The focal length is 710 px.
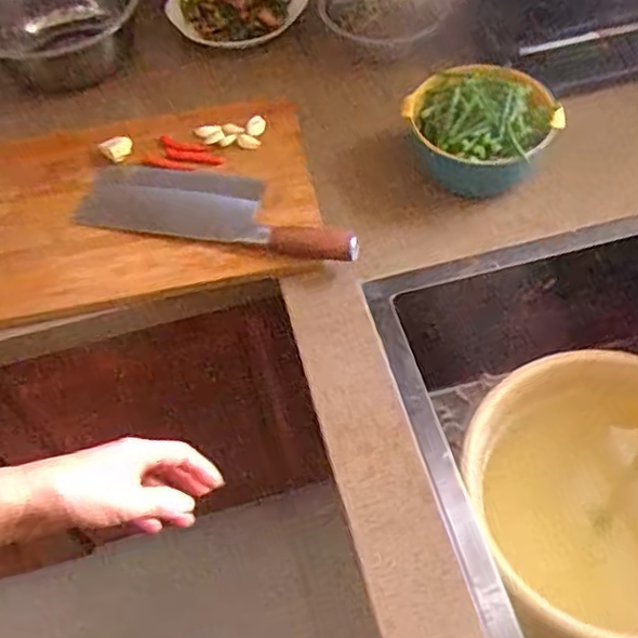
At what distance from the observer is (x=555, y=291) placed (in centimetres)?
77.8

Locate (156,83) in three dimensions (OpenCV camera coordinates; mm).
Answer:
(-222, -322, 980)

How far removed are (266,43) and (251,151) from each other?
209 mm

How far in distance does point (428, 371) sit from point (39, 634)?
89.9cm

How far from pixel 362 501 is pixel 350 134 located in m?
0.56

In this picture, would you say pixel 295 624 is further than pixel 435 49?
Yes

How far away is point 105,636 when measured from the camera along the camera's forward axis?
1278 millimetres

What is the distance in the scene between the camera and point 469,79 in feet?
2.47

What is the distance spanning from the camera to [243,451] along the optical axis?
1053 millimetres

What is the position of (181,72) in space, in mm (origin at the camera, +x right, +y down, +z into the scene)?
(-188, -337, 978)

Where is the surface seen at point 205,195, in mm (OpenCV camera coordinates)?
(-124, -137, 789)

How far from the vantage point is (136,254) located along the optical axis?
761mm

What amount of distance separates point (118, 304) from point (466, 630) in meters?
0.46

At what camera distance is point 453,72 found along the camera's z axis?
2.555ft

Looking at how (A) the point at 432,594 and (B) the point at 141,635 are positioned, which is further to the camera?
(B) the point at 141,635

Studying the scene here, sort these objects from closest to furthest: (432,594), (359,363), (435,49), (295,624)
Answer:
(432,594), (359,363), (435,49), (295,624)

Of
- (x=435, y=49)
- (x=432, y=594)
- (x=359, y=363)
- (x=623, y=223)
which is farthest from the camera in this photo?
(x=435, y=49)

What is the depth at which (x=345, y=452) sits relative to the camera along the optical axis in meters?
0.62

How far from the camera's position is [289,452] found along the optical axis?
1052 millimetres

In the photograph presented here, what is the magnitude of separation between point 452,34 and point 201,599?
1043 millimetres

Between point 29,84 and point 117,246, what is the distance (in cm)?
37.3

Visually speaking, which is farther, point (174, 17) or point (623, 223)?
point (174, 17)

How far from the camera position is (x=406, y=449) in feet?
2.05
